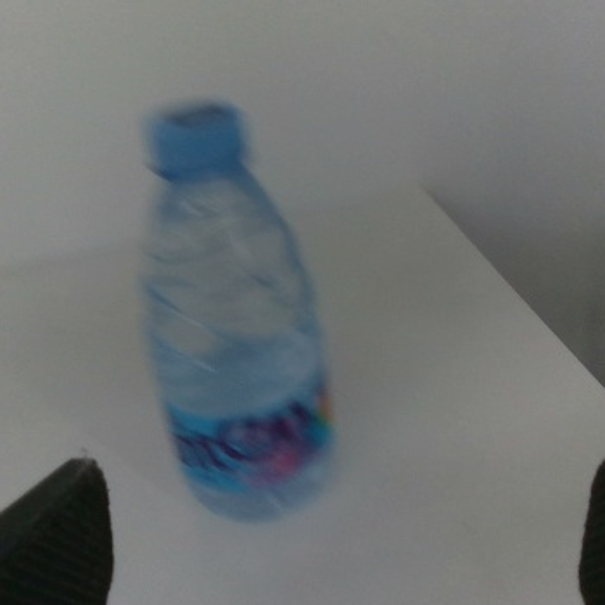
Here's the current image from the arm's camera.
* **the bottle at pixel 235,329 lateral side vs the fingertips:** left
* **remaining end effector advance to the bottle at pixel 235,329:** 15.1cm
